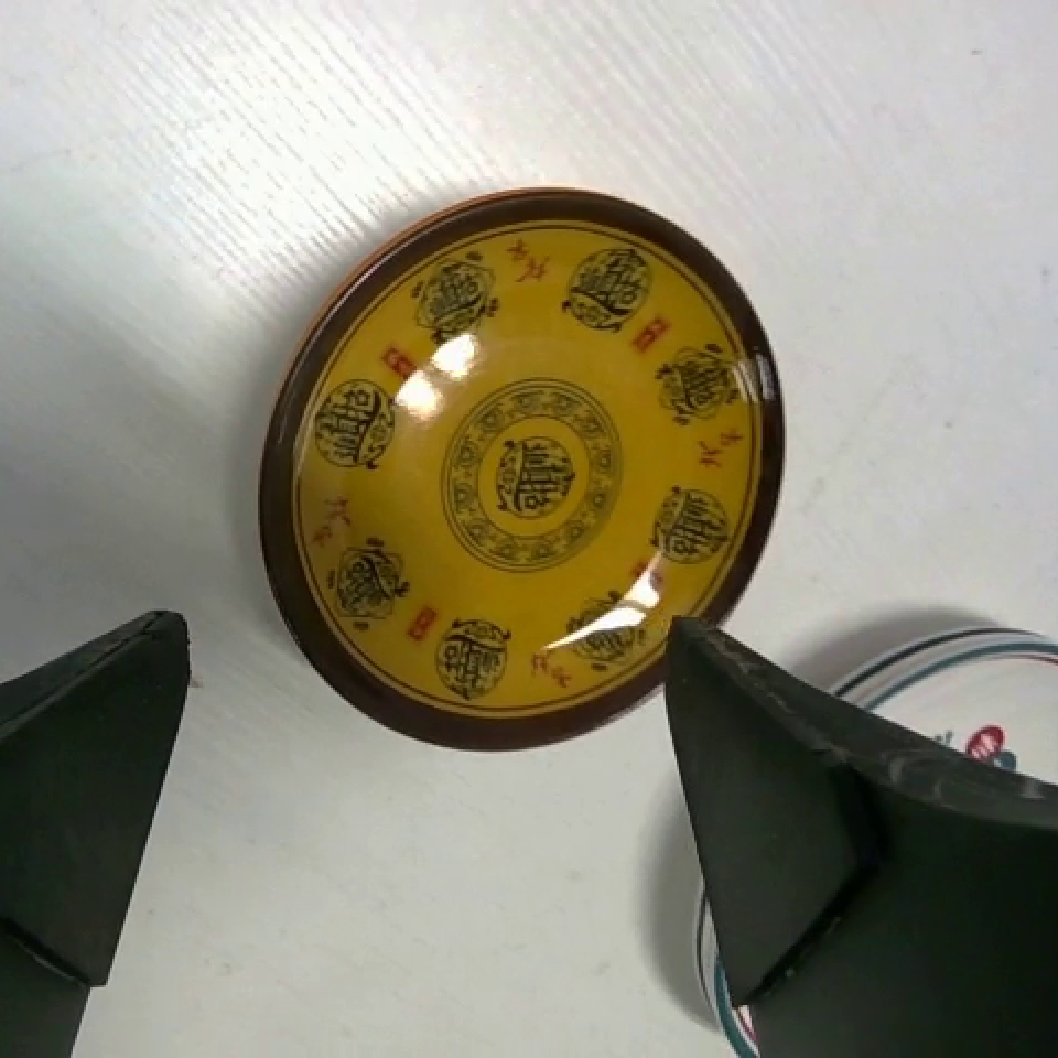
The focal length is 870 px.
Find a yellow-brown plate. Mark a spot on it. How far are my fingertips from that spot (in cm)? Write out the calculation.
Where the fingertips would meet: at (421, 634), depth ~ 14.9 cm
Yellow-brown plate: at (525, 446), depth ~ 23.9 cm
Forward = object depth - fingertip depth = 23.9 - 14.9 = 9.0 cm
Right of the fingertips ~ 2.5 cm
Down from the fingertips ~ -4.2 cm
Total distance = sqrt(forward**2 + right**2 + down**2) = sqrt(9.0**2 + 2.5**2 + (-4.2)**2) = 10.2 cm
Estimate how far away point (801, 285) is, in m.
0.271
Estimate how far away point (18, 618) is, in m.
0.233
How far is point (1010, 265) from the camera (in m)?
0.292
